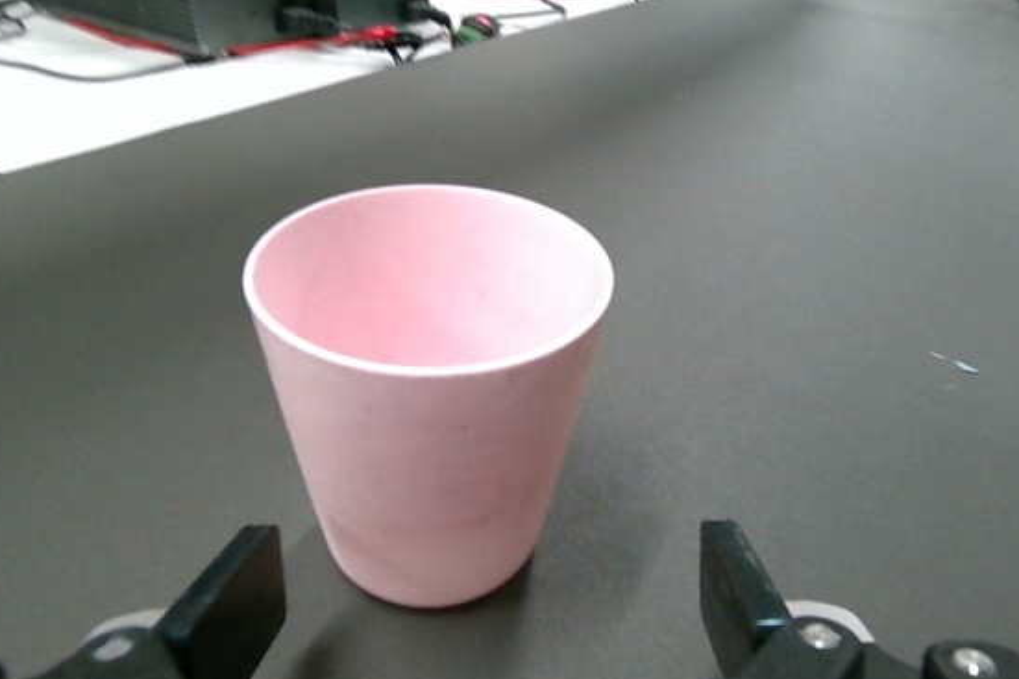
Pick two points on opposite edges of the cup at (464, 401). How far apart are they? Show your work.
Actual span ≈ 9.8 cm
Endpoints: (399, 187), (516, 571)
Apparent span = √((516 - 399)² + (571 - 187)²) = 401 px
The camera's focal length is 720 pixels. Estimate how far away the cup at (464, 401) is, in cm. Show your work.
Depth = focal length × actual span / apparent span = 720 × 9.8 / 401 = 17.6 cm
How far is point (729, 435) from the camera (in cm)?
23.3
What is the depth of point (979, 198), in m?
0.43
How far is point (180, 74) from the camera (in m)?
0.54
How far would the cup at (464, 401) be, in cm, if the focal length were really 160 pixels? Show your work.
Depth = focal length × actual span / apparent span = 160 × 9.8 / 401 = 3.9 cm
